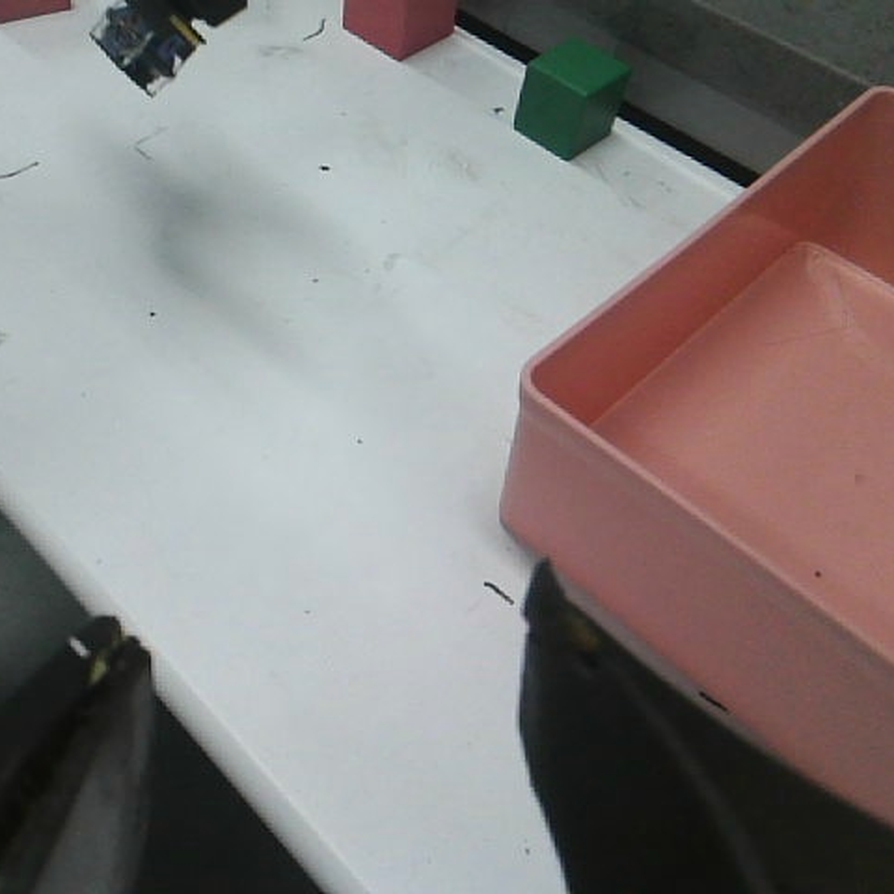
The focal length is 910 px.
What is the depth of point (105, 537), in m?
0.42
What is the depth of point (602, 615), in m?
0.41
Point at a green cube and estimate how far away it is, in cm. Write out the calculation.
Pixel: (572, 92)
Opposite edges: (524, 80), (616, 116)
Apparent span = √((616 - 524)² + (116 - 80)²) = 99 px
Physical span ≈ 6.5 cm
Distance = focal length × physical span / apparent span = 910 × 6.5 / 99 = 59.7 cm
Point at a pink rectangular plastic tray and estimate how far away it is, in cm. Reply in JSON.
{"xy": [714, 457], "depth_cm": 46.0}
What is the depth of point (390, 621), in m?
0.41
